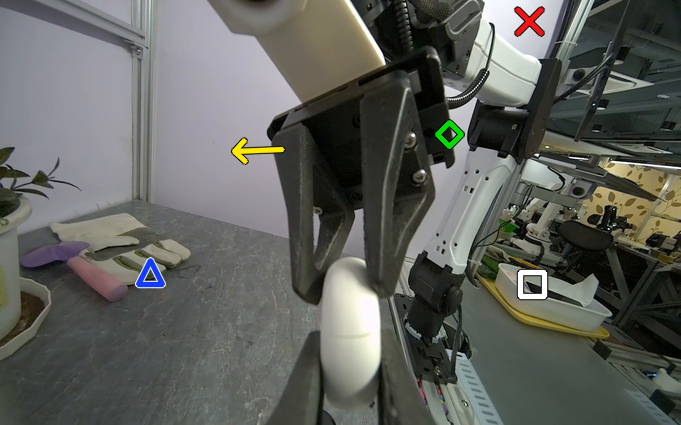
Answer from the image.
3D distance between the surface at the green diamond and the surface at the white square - 74 centimetres
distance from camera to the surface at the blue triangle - 41 centimetres
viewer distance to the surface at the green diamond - 12 centimetres
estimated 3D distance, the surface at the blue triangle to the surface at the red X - 98 centimetres
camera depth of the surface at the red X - 60 centimetres
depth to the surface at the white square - 65 centimetres
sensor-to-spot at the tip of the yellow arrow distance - 69 centimetres
